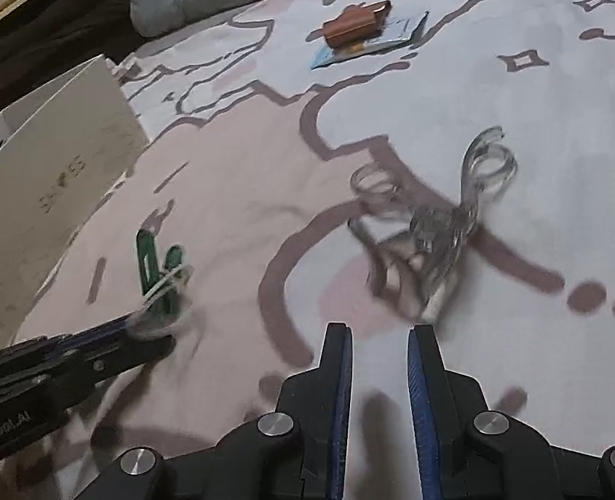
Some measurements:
camera to point 226,113 longer than camera to point 562,82? Answer yes or no. -> Yes.
So which is further, point 137,16 or point 418,9? -> Point 137,16.
What distance separates point 431,61 from the camera? (Unit: millimeters) -> 271 mm.
Who's farther from the camera here, point 276,450 or point 600,307? -> Point 600,307.
